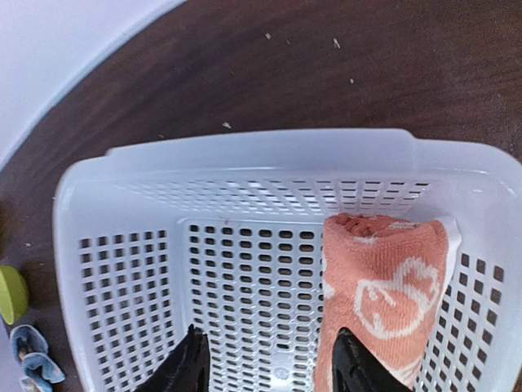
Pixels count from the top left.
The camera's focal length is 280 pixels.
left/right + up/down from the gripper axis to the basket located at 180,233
7.7 centimetres to the left / 3.9 centimetres down
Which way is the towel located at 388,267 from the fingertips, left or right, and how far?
5.5 centimetres to the right
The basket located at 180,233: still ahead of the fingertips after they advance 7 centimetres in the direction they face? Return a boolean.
true
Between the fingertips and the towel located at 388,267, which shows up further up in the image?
the towel located at 388,267
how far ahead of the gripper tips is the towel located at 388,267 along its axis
3.1 centimetres
